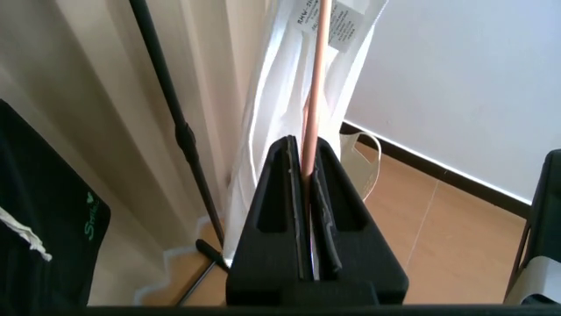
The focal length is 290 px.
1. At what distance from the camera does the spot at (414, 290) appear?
Approximately 1.112m.
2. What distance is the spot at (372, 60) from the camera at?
Depth: 1.230m.
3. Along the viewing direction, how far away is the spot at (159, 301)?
1.091m or so.
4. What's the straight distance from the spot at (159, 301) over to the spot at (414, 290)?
Approximately 0.996m.
